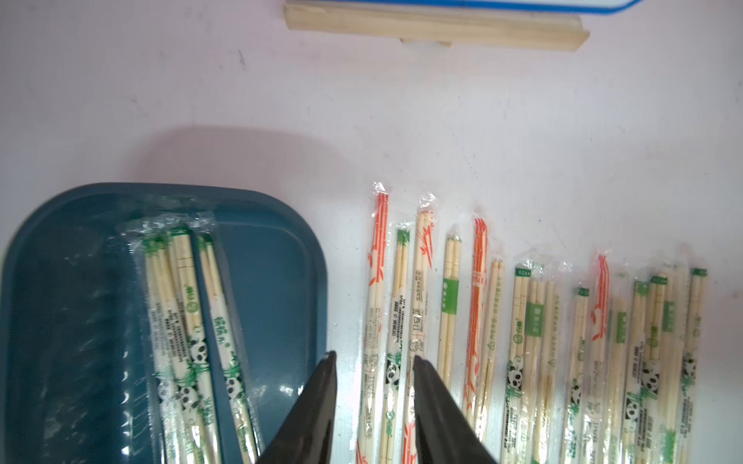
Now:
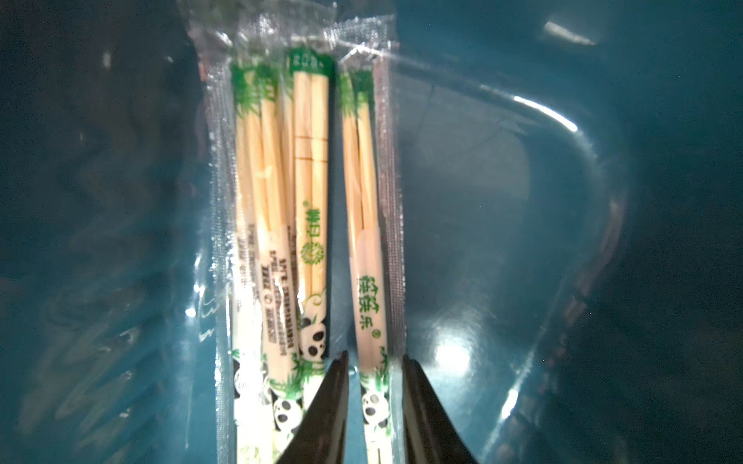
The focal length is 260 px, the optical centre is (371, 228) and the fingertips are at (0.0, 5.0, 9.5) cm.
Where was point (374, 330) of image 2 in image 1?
[226, 343]
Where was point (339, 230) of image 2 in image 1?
[200, 294]
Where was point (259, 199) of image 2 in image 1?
[161, 289]
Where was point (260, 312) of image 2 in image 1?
[167, 344]
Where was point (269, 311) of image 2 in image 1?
[171, 340]
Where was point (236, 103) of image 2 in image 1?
[146, 253]
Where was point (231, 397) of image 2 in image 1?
[157, 402]
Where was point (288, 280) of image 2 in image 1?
[179, 322]
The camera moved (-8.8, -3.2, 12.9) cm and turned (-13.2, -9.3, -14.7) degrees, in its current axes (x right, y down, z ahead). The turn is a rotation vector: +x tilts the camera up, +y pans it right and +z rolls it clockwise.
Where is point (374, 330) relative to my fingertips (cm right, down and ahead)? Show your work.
Match in image 1: (226, 343)
Lens distortion: small
Without the rotation = (226, 343) rotated by (13.2, 9.3, 14.7) degrees = (269, 242)
Parallax in x = 269 - 374 = -105 px
Pixels from centre = 269 - 371 = -102 px
Depth = (focal length * move right - pixels from centre * move ahead) / parallax = (260 * (-8.8) - (-102) * 12.9) / (-105) = (-2288 - (-1315.8)) / (-105) = -972.2 / (-105) = 9.3 cm
Right of the camera ≈ 0.1 cm
Down from the camera ≈ 3.4 cm
Offset = (right, down, depth) - fingertips = (0.1, 3.4, 9.3) - (0.0, 5.0, 9.5) = (0.1, -1.6, -0.2) cm
Between the fingers? maybe
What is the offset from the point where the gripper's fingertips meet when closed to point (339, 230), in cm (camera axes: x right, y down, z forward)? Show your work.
Match in image 1: (200, 294)
Lens distortion: small
Without the rotation = (200, 294) rotated by (13.2, 9.3, 14.7) degrees = (254, 195)
Parallax in x = 254 - 339 = -85 px
Pixels from centre = 254 - 371 = -117 px
Depth = (focal length * move right - pixels from centre * move ahead) / parallax = (260 * (-8.8) - (-117) * 12.9) / (-85) = (-2288 - (-1509.3)) / (-85) = -778.7 / (-85) = 9.2 cm
Right of the camera = (x - centre x) * depth / focal length = (339 - 371) * 9.2 / 260 = -1.1 cm
Down from the camera = (y - centre y) * depth / focal length = (230 - 228) * 9.2 / 260 = 0.1 cm
Offset = (right, down, depth) - fingertips = (-1.1, 0.1, 9.2) - (0.0, 5.0, 9.5) = (-1.1, -4.9, -0.3) cm
Between the fingers? no
